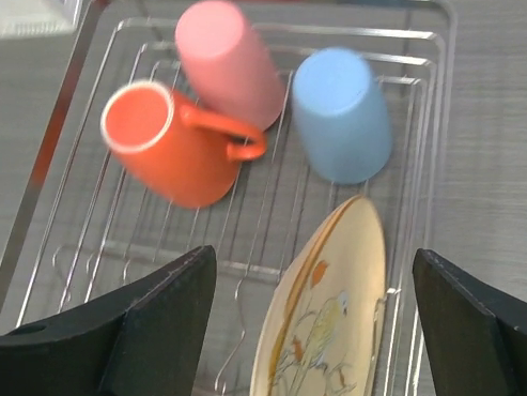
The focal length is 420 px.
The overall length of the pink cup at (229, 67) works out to 11.6 cm.
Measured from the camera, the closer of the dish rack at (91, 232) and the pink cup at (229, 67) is the pink cup.
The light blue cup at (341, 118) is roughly 6.8 cm across.
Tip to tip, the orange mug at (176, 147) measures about 11.4 cm.
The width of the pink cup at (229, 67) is 6.6 cm.
